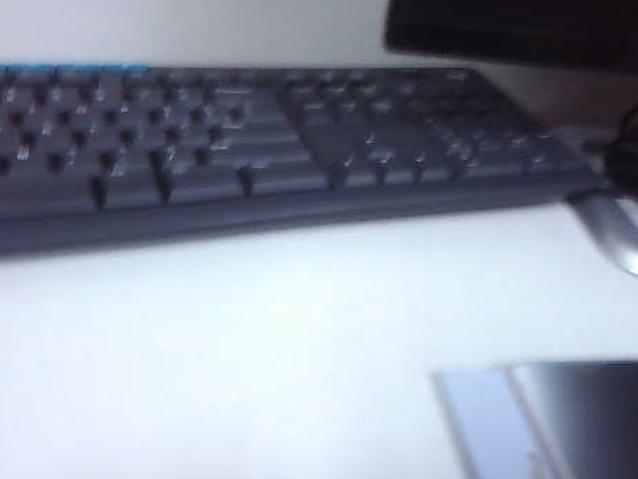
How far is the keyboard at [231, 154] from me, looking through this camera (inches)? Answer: 11.5
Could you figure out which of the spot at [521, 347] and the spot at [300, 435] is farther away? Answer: spot at [521, 347]
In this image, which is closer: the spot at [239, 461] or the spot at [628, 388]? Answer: spot at [239, 461]
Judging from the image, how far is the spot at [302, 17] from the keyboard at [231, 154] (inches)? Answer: 6.7
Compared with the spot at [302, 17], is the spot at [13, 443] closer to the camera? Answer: yes
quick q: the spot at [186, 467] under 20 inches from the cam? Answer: yes
